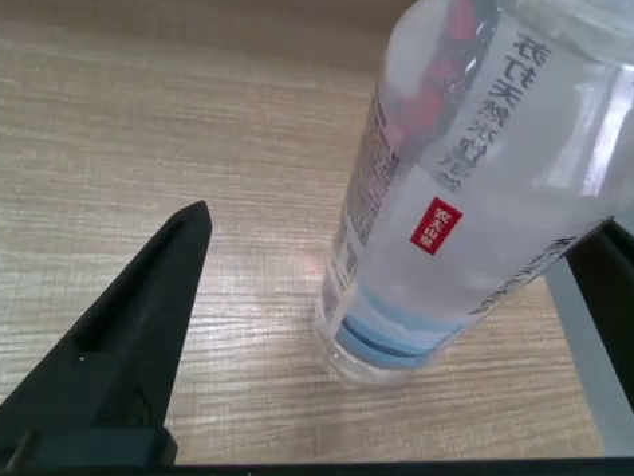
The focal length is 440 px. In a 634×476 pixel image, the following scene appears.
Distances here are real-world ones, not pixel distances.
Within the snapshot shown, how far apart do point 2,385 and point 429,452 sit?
17.0cm

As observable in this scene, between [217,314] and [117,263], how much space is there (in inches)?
1.85

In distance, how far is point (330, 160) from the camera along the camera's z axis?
0.24 meters

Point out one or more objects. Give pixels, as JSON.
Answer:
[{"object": "clear water bottle", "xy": [495, 184]}]

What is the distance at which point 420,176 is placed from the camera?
83 millimetres

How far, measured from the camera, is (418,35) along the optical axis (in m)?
0.07

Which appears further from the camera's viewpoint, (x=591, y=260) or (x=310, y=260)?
(x=310, y=260)

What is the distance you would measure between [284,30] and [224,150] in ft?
0.33

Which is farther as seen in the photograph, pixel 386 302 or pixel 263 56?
pixel 263 56

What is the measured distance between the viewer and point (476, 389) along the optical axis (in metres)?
0.21

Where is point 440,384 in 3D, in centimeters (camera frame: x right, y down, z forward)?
(5.9, 6.9, 20.3)

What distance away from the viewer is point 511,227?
8.0 centimetres

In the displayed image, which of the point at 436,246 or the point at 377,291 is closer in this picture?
the point at 436,246

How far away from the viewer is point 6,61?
21.4cm

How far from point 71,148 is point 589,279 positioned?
0.21 m

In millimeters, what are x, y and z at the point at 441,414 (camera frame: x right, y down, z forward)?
(58, 82, 198)

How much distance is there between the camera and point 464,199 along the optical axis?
79 mm

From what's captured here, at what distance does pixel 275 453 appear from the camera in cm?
17.5
